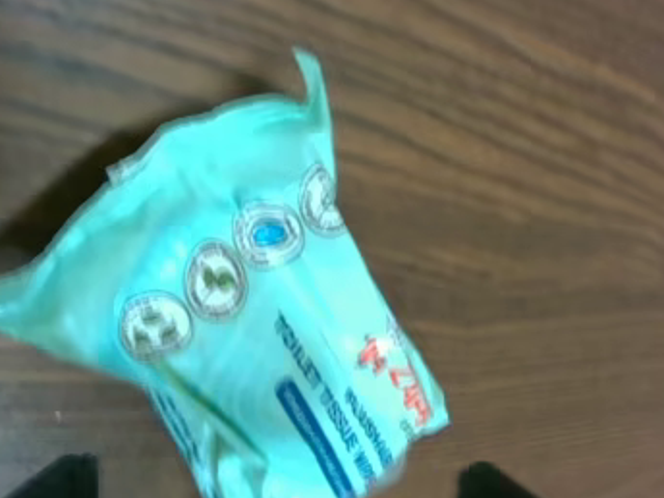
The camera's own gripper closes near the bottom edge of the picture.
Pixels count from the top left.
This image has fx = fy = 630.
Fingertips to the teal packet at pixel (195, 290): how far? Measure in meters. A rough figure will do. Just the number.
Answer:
0.04
